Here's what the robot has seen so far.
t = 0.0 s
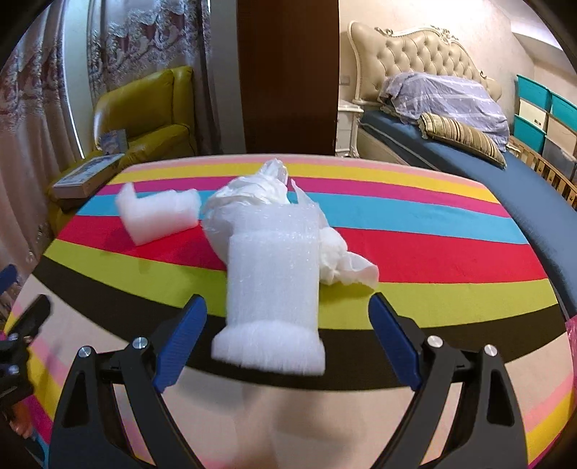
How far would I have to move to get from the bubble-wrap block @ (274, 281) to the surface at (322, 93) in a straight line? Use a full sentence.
Measured in 3D, the distance from the bubble-wrap block @ (274, 281) to the surface at (322, 93) is 59.3 cm.
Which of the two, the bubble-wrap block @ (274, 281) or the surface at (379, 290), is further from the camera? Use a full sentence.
When the bubble-wrap block @ (274, 281) and the surface at (379, 290) are compared by camera distance, the farther is the surface at (379, 290).
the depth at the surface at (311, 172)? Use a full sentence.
From the lens, the surface at (311, 172) is about 31.8 cm away.
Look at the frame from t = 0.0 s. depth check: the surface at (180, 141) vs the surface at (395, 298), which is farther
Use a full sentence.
Out of the surface at (180, 141) and the surface at (395, 298), the one further from the camera is the surface at (180, 141).
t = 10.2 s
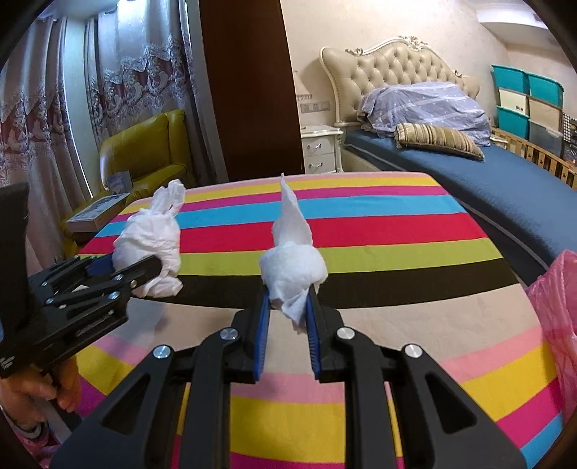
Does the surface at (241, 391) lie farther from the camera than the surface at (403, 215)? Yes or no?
No.
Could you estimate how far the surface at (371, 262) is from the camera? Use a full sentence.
The depth at the surface at (371, 262) is 22.6 cm.
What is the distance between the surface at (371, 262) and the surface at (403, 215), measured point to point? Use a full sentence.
The surface at (371, 262) and the surface at (403, 215) sit about 11.5 cm from each other.
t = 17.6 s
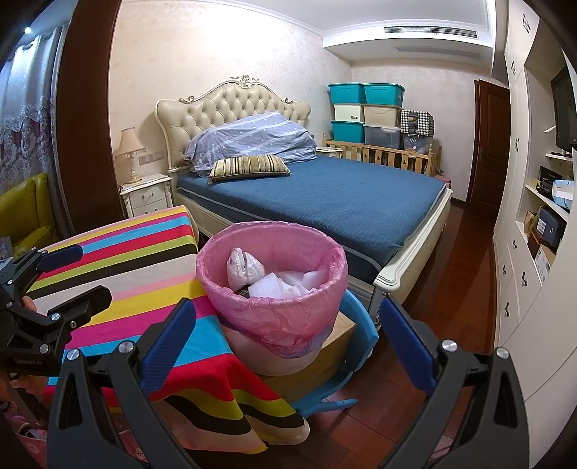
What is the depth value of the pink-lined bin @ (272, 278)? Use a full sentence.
From the lens, the pink-lined bin @ (272, 278) is about 34.9 cm away.
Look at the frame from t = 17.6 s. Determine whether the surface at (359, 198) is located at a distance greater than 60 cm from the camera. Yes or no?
Yes.
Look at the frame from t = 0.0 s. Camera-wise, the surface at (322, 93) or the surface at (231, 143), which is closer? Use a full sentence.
The surface at (322, 93) and the surface at (231, 143) differ in depth, and the closer of them is the surface at (322, 93).
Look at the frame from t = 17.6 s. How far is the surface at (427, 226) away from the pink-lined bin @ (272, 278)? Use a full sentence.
A straight line from the surface at (427, 226) to the pink-lined bin @ (272, 278) would be 98.5 cm long.
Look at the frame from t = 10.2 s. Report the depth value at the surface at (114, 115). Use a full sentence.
Measured from the camera, the surface at (114, 115) is 129.5 cm away.
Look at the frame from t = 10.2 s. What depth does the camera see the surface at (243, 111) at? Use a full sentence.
As far as I can tell, the surface at (243, 111) is 62.6 cm from the camera.
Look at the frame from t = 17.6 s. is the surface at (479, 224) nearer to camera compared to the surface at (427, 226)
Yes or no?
No.
